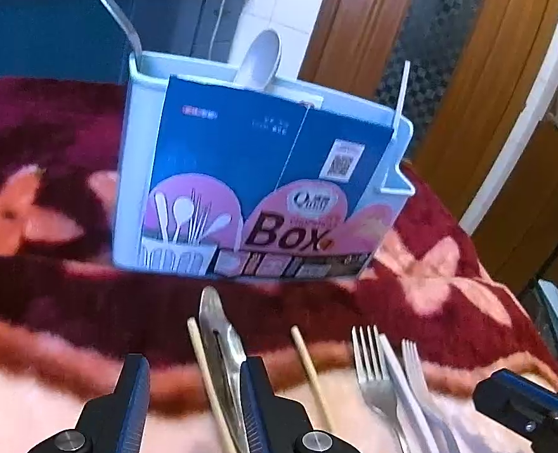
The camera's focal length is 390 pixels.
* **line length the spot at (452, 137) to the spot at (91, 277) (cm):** 153
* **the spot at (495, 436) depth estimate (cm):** 21
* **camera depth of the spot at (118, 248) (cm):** 21
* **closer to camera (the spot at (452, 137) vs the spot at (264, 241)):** spot at (264, 241)
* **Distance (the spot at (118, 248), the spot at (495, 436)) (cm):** 28
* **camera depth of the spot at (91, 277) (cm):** 20
